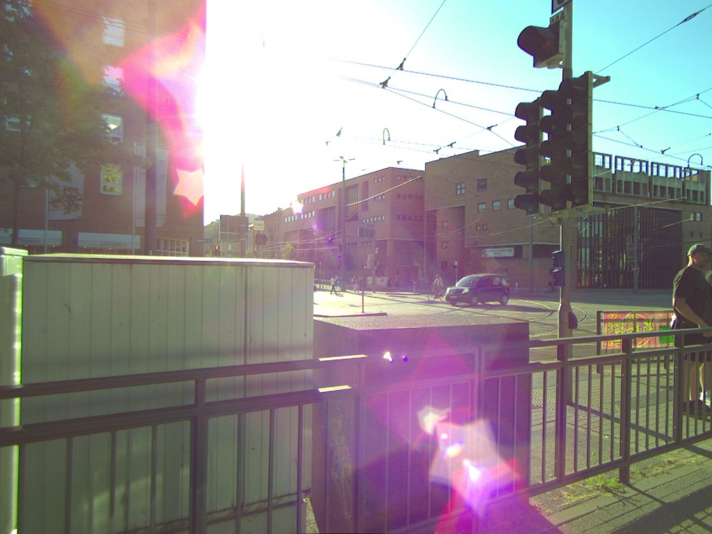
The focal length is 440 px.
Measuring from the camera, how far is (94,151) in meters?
12.6

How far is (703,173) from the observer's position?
3073 inches

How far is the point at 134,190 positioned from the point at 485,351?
19.2 meters

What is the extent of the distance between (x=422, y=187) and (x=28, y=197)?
206 ft

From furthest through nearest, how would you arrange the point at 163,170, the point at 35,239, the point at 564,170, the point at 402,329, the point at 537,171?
1. the point at 163,170
2. the point at 35,239
3. the point at 402,329
4. the point at 537,171
5. the point at 564,170

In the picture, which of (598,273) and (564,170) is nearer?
(564,170)

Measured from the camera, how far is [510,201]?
5483mm

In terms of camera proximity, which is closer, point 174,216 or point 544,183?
point 544,183

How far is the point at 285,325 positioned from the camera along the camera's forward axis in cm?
1306

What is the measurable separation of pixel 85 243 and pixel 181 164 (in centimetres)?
703

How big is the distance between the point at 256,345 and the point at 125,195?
20.3m

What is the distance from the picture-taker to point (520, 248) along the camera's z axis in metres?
64.0

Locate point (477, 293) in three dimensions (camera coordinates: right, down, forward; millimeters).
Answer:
(6932, 1474, 25061)

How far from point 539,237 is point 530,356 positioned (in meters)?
58.8

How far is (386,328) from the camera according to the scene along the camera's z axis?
12.8m

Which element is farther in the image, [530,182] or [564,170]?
[530,182]

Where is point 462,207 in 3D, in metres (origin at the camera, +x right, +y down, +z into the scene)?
(17.82, -9.62, 74.04)

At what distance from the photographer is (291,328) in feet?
40.9

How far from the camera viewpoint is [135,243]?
82.8ft

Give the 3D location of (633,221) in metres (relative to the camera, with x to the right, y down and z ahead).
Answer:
(41.41, -6.52, 66.28)

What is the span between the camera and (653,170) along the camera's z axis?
2870 inches

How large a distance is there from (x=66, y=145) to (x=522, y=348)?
14.3m

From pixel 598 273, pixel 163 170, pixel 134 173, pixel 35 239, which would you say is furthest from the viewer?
pixel 598 273
